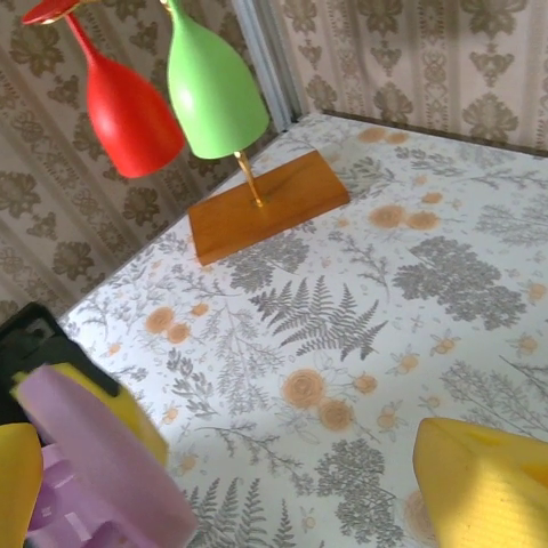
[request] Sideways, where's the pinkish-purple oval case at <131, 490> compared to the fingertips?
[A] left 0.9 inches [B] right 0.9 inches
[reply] [A]
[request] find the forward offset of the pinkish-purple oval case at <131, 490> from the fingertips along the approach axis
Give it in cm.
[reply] 0.9 centimetres
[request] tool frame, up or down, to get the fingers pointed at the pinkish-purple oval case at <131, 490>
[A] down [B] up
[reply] [A]
